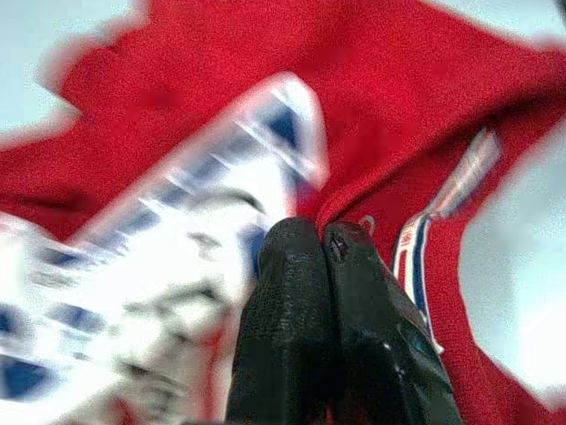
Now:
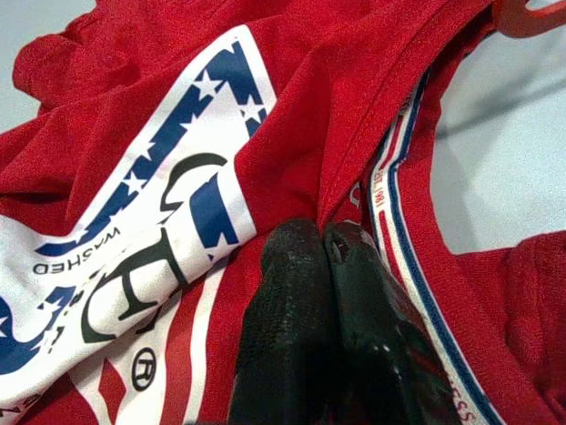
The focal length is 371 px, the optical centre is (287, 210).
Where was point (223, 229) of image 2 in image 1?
hidden
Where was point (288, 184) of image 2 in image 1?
hidden
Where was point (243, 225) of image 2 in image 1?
hidden
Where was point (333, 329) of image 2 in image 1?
on the gripper
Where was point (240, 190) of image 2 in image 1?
hidden
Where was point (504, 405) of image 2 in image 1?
out of view
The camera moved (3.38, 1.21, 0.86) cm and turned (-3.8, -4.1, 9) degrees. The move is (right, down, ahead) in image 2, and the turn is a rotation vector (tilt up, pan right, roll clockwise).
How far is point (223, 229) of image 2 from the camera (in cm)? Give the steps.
In image 1: hidden, so can't triangulate
Depth: about 11.2 cm
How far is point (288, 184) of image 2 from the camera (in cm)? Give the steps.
In image 1: hidden, so can't triangulate
Depth: about 12.0 cm
